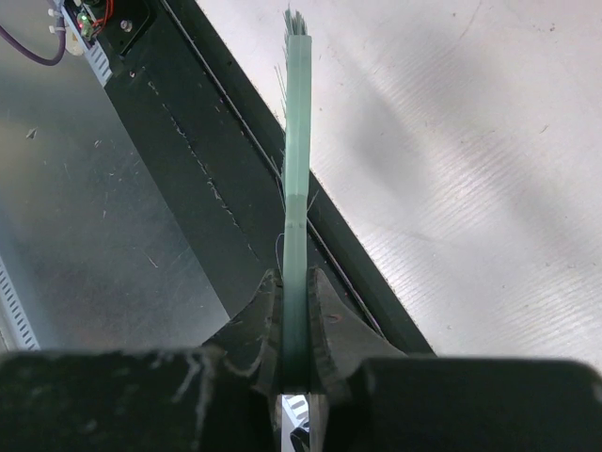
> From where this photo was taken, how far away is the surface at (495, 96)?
31 centimetres, roughly.
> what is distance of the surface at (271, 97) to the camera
Roughly 40 centimetres.
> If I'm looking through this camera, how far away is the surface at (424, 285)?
Depth: 34 centimetres.
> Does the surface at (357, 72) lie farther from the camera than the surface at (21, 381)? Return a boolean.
True
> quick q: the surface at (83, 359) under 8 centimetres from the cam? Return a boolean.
True
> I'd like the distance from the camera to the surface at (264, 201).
Depth: 41 centimetres.
